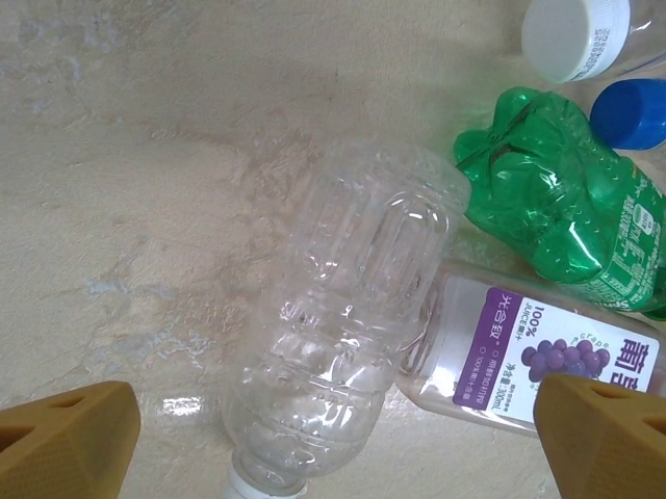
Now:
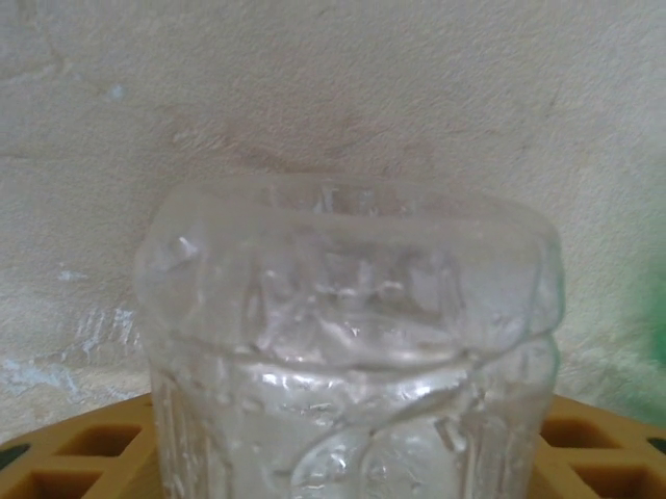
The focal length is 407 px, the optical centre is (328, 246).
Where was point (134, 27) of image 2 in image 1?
[122, 87]
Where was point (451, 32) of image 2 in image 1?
[273, 53]
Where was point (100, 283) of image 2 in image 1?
[129, 221]
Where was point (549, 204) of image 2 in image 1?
[354, 123]
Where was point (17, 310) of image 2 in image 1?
[87, 247]
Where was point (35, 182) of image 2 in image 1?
[87, 173]
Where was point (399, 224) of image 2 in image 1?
[276, 150]
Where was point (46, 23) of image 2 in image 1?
[81, 95]
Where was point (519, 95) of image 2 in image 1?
[317, 74]
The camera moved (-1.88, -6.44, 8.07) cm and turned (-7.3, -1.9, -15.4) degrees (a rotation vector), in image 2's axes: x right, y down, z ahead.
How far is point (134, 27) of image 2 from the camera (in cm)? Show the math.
In image 1: (122, 87)
Lens distortion: small
With the camera's turn undone = (122, 87) rotated by (7.3, 1.9, 15.4) degrees = (184, -24)
Shift in y = -24 − 27 = -51 px
Pixels from centre = -24 − 246 = -270 px
Depth = (focal length × move down − pixels from centre × move ahead) / shift = (407 × (-6.44) − (-270) × 8.07) / (-51) = (-2621.08 − (-2178.9)) / (-51) = -442.18 / (-51) = 8.7 cm
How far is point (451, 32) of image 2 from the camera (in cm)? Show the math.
In image 1: (273, 53)
Lens distortion: small
With the camera's turn undone = (273, 53) rotated by (7.3, 1.9, 15.4) degrees = (347, -21)
Shift in x = 347 − 451 = -104 px
Pixels from centre = 347 − 328 = 19 px
Depth = (focal length × move right − pixels from centre × move ahead) / shift = (407 × (-1.88) − 19 × 8.07) / (-104) = (-765.16 − 153.33) / (-104) = -918.49 / (-104) = 8.8 cm
